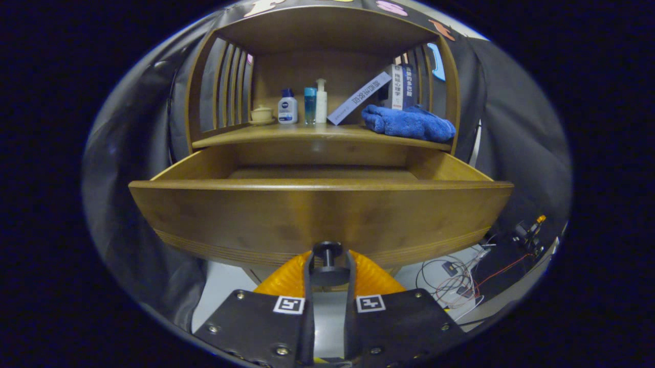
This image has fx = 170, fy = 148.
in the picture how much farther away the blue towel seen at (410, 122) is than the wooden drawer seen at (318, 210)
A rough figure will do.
12 centimeters
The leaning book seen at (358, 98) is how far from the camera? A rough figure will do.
39 centimeters
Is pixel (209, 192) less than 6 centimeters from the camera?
no
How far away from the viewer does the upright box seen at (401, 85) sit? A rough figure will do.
36 centimeters
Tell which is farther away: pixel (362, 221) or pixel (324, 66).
pixel (324, 66)
